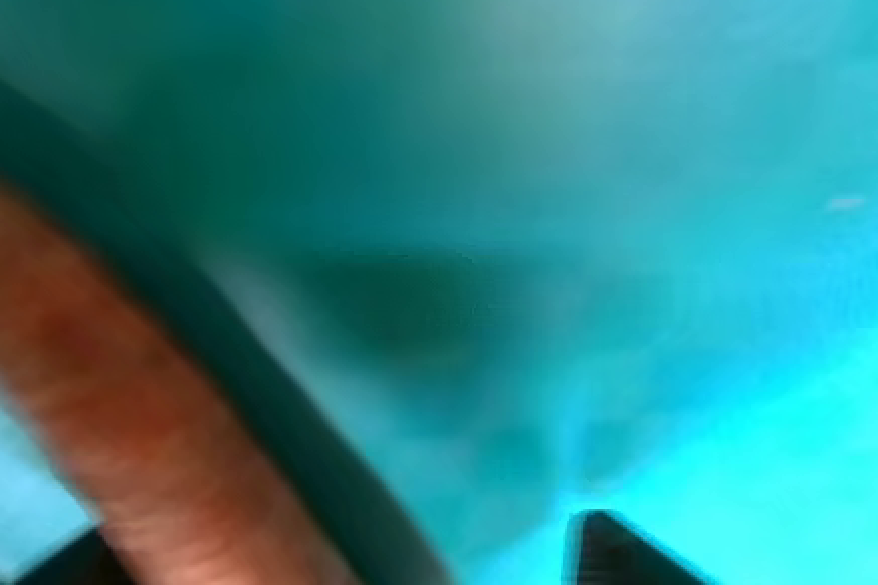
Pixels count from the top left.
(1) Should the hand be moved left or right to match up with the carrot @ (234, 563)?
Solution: Left
